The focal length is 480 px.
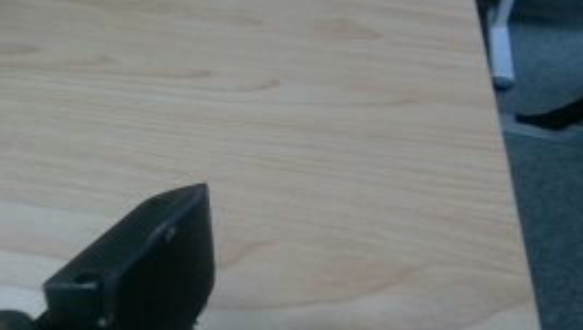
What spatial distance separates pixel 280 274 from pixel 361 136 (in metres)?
0.076

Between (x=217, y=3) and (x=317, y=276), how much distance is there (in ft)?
0.646

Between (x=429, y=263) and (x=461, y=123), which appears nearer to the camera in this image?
(x=429, y=263)

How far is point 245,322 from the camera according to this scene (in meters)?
0.135

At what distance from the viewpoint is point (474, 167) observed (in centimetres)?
18.5

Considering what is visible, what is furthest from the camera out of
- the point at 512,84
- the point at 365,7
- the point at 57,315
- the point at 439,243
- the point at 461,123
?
the point at 512,84

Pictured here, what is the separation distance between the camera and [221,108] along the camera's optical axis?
0.211 metres

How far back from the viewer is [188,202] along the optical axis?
0.286 feet

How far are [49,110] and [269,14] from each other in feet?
0.422

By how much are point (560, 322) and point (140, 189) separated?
2.650 feet

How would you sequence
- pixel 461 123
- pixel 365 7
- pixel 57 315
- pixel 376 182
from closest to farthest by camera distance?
pixel 57 315, pixel 376 182, pixel 461 123, pixel 365 7

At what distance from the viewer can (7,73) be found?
0.226 metres

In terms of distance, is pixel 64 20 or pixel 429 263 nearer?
pixel 429 263

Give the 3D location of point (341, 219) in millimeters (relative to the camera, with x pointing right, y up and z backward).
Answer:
(18, -19, -164)

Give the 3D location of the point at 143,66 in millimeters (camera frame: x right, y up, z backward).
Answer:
(-68, 45, -234)

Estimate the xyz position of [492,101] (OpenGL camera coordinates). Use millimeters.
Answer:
(97, 31, -220)

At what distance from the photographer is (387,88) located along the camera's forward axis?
226 mm

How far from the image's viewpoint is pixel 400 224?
0.163 m

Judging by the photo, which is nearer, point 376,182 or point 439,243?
point 439,243

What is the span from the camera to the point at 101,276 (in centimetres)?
6.5

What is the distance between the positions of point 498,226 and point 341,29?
0.152 m

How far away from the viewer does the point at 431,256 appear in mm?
152

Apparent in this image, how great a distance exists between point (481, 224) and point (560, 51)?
155.2cm
